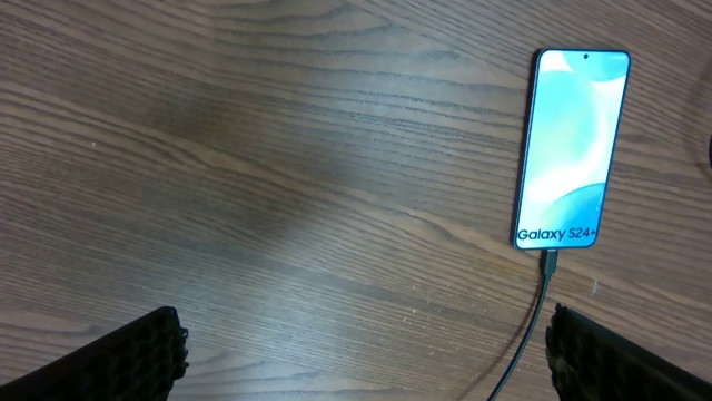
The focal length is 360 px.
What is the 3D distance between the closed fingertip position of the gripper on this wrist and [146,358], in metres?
0.05

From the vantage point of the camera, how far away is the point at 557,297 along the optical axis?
1.075ft

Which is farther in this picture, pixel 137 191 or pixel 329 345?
pixel 329 345

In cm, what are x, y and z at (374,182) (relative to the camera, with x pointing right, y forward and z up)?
(1.3, 27.8, 1.5)

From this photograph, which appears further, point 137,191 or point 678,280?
point 678,280

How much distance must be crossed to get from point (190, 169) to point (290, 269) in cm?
10.5

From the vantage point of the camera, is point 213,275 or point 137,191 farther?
point 213,275

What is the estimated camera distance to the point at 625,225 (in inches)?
12.51

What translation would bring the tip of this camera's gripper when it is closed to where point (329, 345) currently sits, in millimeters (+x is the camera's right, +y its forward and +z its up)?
(-22, 215, -91)

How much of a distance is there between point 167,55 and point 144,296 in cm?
18.0

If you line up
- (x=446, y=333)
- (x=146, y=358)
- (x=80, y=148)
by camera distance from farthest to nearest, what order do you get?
(x=446, y=333) > (x=80, y=148) > (x=146, y=358)

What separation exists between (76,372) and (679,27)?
0.40m

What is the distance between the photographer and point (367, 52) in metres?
0.25

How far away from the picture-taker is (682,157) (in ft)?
1.01

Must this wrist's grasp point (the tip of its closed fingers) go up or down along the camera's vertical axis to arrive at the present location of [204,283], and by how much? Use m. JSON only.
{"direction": "down", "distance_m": 0.031}

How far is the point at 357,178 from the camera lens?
27.6cm

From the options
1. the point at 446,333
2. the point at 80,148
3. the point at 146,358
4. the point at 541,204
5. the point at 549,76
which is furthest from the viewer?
the point at 446,333

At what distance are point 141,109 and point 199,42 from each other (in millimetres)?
60

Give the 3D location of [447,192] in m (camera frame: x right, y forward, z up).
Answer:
(0.072, 0.288, 0.007)

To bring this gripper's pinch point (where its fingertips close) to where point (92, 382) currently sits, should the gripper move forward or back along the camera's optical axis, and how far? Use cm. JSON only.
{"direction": "back", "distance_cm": 3.0}

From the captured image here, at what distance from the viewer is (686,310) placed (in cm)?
35.1

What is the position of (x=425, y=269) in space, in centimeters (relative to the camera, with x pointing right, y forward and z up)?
(5.7, 30.3, -5.7)

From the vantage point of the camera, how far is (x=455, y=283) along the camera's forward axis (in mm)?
310

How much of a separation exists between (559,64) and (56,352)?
444 mm

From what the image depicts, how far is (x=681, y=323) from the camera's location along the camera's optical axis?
13.97 inches

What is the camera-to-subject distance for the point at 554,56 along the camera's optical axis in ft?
0.86

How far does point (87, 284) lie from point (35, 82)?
0.14 meters
